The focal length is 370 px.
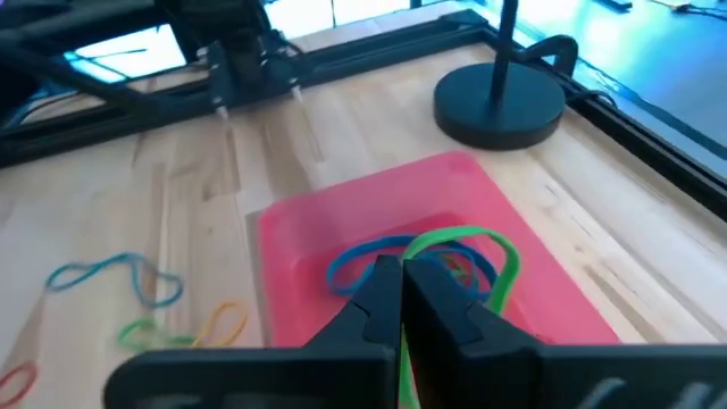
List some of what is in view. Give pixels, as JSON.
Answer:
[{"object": "blue band", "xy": [362, 264]}]

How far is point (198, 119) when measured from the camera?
0.513 meters

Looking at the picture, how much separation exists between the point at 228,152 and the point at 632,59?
2.582 metres

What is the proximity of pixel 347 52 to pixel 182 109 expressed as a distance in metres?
0.266

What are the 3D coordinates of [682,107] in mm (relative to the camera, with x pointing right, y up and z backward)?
(1560, 492, -1831)

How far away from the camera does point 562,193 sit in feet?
1.188

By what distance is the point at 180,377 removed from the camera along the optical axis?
0.036 m

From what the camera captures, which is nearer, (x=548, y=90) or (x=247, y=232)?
(x=247, y=232)

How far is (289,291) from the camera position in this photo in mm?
315

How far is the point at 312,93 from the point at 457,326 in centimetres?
51.4

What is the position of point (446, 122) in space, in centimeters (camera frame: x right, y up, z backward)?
(9.0, 9.8, -43.5)

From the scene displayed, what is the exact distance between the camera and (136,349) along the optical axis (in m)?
0.292

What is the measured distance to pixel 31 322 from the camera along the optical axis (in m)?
0.318

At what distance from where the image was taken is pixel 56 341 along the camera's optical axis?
0.994ft

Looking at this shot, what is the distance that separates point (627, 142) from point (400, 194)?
0.268 m

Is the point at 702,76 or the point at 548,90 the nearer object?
the point at 548,90

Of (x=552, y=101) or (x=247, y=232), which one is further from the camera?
(x=552, y=101)

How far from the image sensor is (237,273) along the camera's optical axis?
33.3 cm
